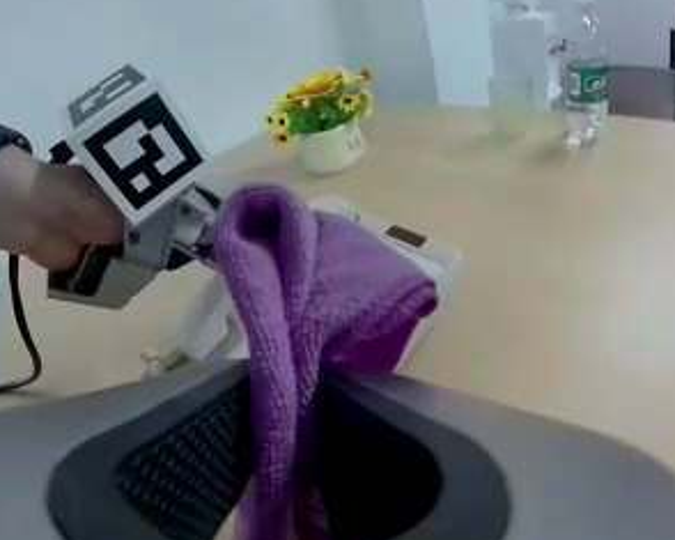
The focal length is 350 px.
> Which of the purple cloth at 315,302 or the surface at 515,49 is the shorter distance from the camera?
the purple cloth at 315,302
